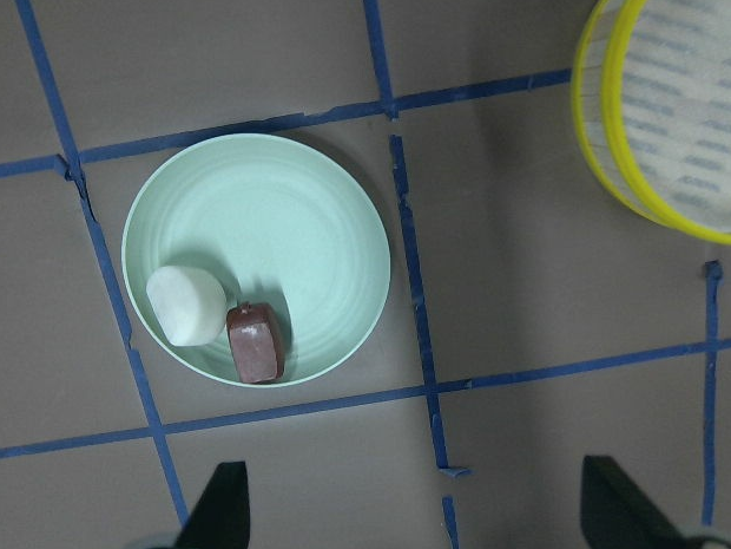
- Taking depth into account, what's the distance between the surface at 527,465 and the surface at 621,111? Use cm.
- 30.8 centimetres or so.
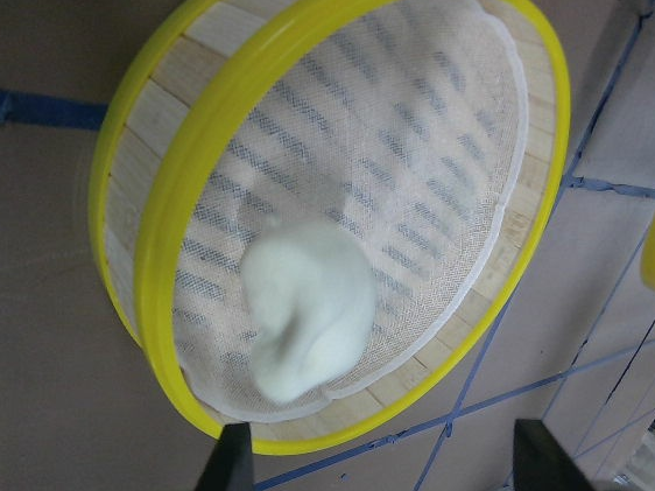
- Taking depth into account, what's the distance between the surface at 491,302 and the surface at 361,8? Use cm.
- 20.3 centimetres or so.
